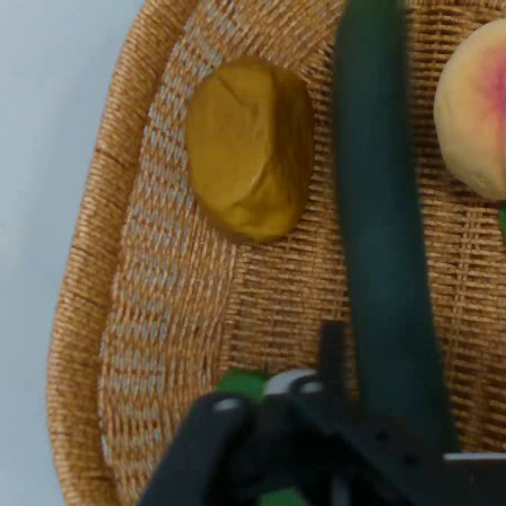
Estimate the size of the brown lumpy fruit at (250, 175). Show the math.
True size ≈ 8.7 cm
Edge pixels: (250, 58), (250, 241)
Size in pixels = 241 − 58 = 183 px
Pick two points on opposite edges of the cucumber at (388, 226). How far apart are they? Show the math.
True size ≈ 3.2 cm
Edge pixels: (341, 232), (421, 223)
Size in pixels = √((421 − 341)² + (232 − 223)²) = 81 px
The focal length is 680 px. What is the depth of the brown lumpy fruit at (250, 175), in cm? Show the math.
Distance = focal length × true size ÷ size in pixels = 680 × 8.7 ÷ 183 = 32.3 cm
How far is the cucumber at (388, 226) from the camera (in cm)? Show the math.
Distance = focal length × true size ÷ size in pixels = 680 × 3.2 ÷ 81 = 26.9 cm
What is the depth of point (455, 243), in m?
0.323
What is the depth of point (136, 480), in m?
0.317
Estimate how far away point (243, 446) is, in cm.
13.2
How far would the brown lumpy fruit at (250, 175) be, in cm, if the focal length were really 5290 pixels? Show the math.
Distance = focal length × true size ÷ size in pixels = 5290 × 8.7 ÷ 183 = 251.5 cm
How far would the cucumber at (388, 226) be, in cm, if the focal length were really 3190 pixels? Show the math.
Distance = focal length × true size ÷ size in pixels = 3190 × 3.2 ÷ 81 = 126.0 cm
